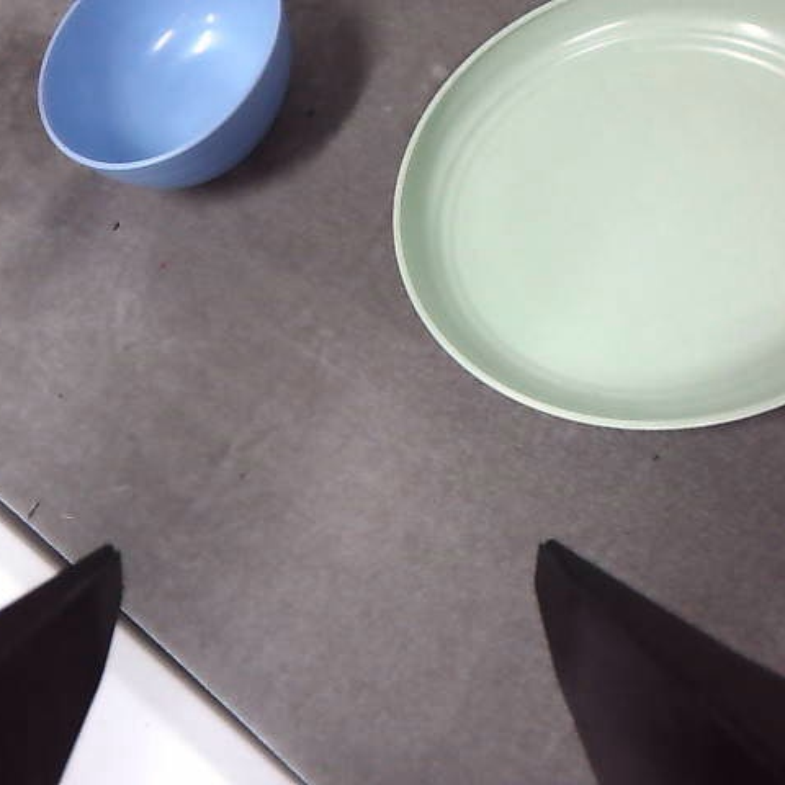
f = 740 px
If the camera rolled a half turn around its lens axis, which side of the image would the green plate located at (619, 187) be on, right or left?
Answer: Left.
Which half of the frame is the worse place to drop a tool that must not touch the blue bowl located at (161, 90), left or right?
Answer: Left.
